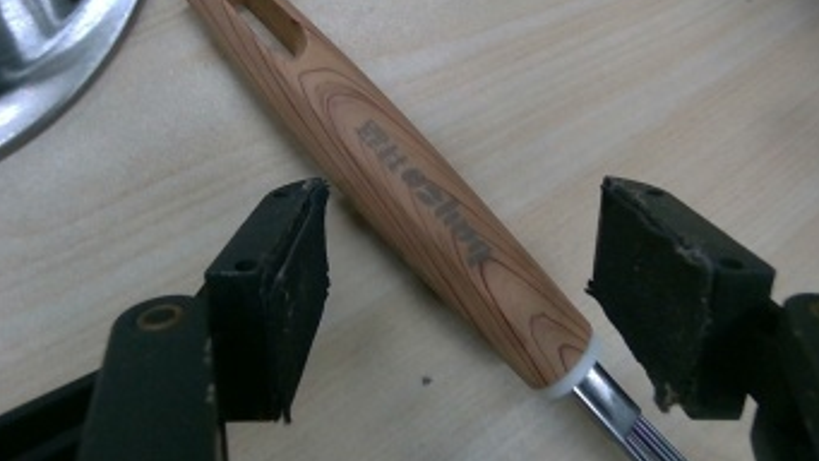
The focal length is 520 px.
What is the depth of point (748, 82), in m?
0.18
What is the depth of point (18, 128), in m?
0.11
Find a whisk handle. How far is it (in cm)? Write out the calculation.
Location: (411, 198)
Opposite edges: (353, 208), (426, 141)
Size in the image = sqrt((426 - 353)^2 + (208 - 141)^2) = 99 px
Physical size: about 2.3 cm
Distance = focal length * physical size / size in the image = 520 * 2.3 / 99 = 12.1 cm
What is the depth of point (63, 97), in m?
0.11
